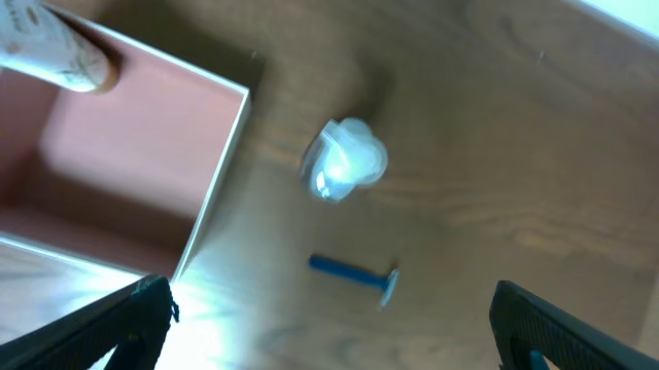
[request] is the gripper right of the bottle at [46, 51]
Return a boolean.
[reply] true
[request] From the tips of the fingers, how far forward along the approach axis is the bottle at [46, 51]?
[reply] The bottle at [46, 51]: 18.4cm.
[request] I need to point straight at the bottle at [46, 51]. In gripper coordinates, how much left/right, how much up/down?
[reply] Move 20.3cm to the left and 5.8cm up.
